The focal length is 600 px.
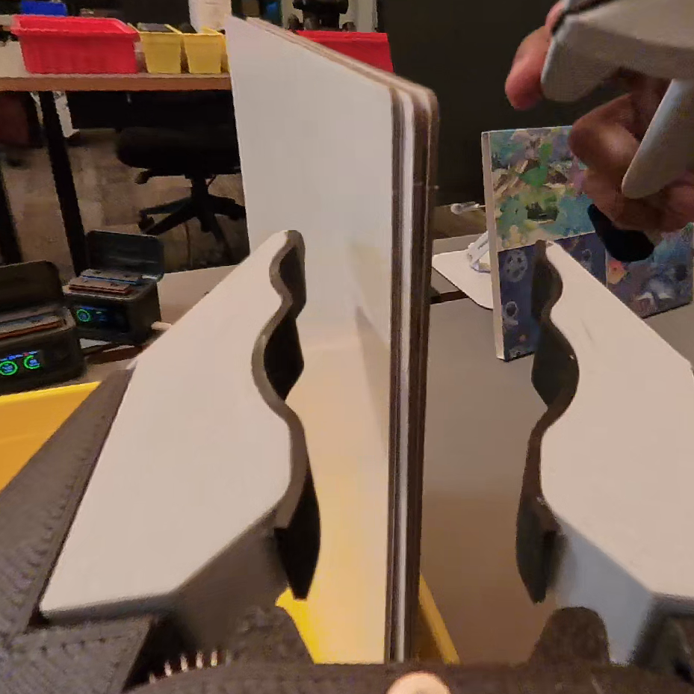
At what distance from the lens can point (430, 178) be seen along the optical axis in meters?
0.115

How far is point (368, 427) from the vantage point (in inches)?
6.08

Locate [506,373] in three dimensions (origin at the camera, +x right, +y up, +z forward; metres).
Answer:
(0.160, -0.022, 0.565)

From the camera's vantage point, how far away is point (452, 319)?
2.147 ft

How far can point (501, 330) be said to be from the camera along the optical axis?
0.568 m

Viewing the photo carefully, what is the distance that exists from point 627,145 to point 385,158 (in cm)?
12.5

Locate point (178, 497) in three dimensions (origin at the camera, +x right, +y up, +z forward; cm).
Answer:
(-1.9, -1.7, 7.8)

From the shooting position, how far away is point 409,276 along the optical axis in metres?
0.124

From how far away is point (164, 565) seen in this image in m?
0.071

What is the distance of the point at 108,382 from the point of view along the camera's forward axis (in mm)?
97

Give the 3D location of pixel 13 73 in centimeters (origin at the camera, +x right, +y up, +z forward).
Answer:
(-80.3, 69.4, 158.2)

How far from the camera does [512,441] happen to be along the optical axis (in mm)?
482

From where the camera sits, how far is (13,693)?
6.2 centimetres
